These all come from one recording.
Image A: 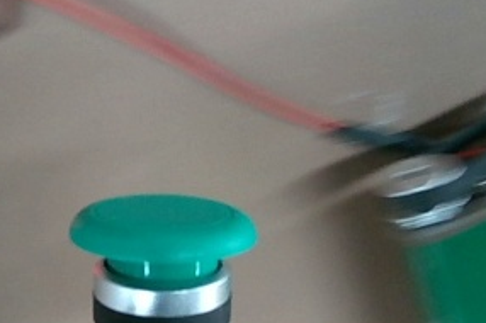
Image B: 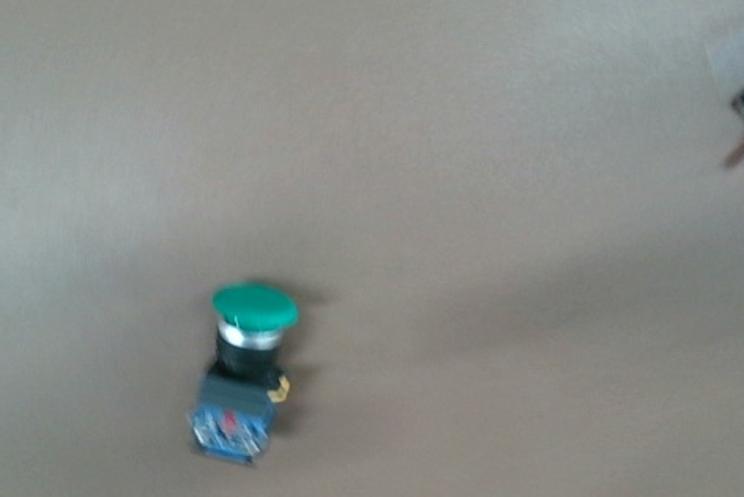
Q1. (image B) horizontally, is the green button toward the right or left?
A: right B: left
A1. B

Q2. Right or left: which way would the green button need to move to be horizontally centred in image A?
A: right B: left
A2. A

